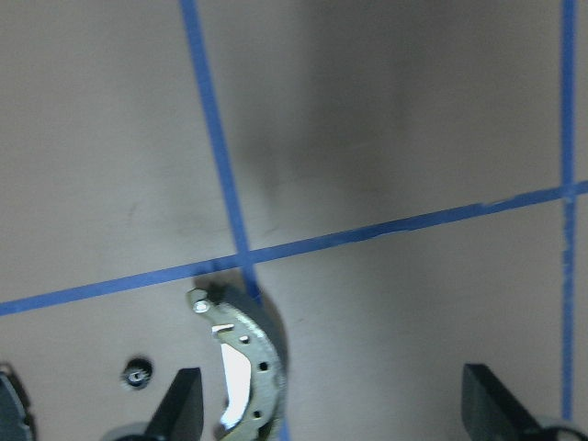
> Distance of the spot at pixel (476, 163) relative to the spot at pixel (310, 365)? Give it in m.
Looks like 0.198 m.
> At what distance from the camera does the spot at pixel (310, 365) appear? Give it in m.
It's about 0.340 m away.
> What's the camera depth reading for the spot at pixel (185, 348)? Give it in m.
Roughly 0.330 m from the viewpoint.
